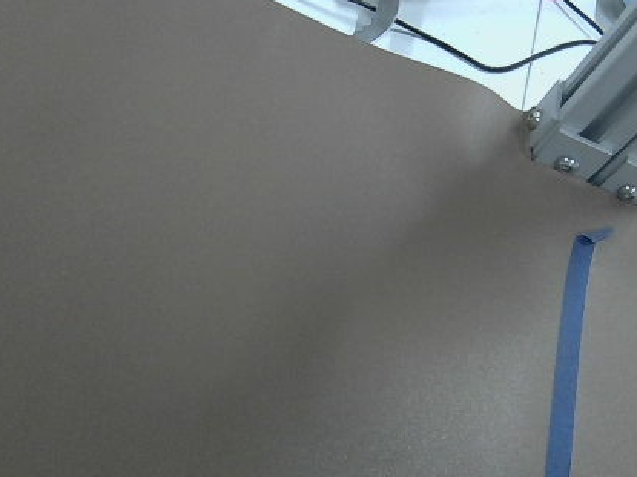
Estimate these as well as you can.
| d(the point at column 309, row 256, the point at column 608, row 370) (cm) | 12.9 |
| d_depth(the point at column 283, row 11, the point at column 118, row 451) (cm) | 11.4 |
| range the point at column 161, row 364 to the point at column 118, row 451 (cm) | 2.9 |
